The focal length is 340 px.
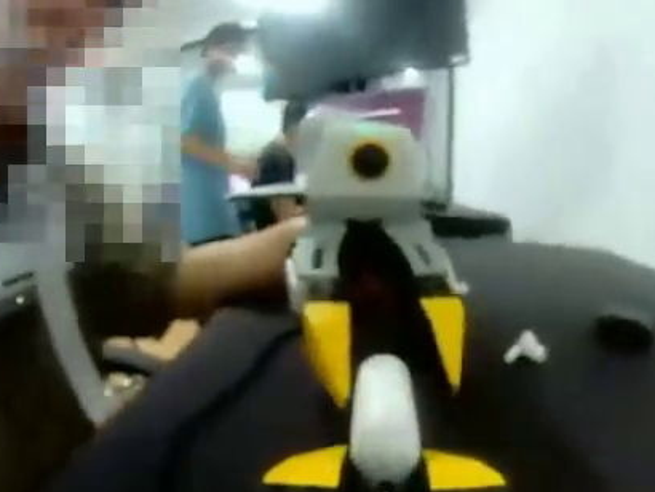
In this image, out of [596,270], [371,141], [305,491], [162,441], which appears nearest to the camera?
[305,491]

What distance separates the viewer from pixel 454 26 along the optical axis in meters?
0.58

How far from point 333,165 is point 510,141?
1284 millimetres

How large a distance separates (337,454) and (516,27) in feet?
4.86

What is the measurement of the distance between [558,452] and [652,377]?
119 mm

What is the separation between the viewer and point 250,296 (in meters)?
0.35

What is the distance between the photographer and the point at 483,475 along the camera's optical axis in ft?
0.23

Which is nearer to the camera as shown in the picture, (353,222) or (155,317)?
(353,222)

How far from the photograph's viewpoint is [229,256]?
0.34 metres

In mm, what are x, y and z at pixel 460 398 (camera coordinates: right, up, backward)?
(69, -80, -154)

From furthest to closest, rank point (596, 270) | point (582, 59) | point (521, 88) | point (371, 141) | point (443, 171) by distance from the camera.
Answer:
point (443, 171) → point (521, 88) → point (582, 59) → point (596, 270) → point (371, 141)

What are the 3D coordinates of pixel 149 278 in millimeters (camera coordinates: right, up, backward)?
(-182, -26, -310)

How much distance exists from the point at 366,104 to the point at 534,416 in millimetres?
845

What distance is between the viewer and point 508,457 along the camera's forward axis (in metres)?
0.10

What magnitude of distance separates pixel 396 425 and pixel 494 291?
29.1 centimetres

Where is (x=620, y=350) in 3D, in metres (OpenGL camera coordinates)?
(0.218, -0.072, -0.174)

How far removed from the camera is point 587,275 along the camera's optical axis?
39.0 centimetres

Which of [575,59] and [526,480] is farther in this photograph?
[575,59]

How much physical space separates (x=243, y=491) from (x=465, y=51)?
76.9 centimetres

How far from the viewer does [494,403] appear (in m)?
0.14

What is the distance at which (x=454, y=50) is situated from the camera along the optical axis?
594mm

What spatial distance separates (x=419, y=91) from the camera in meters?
0.74

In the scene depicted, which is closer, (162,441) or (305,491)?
(305,491)
